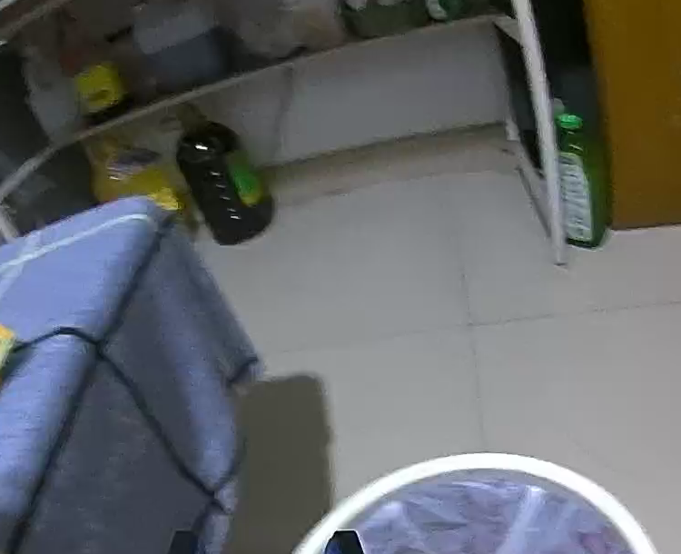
How far away from the viewer does pixel (366, 363) sit, in m? -> 0.85 meters
How far from the camera would you say pixel (373, 90) is, in m? -> 1.25 meters
Depth check: which is nearer the camera, pixel (47, 481) or pixel (436, 161)? -> pixel (47, 481)
Checking: how far is pixel (449, 134) from my camera right now, in m? -> 1.31 meters
In terms of distance to the camera, which is greater: pixel (475, 305) or pixel (403, 206)? -> pixel (403, 206)
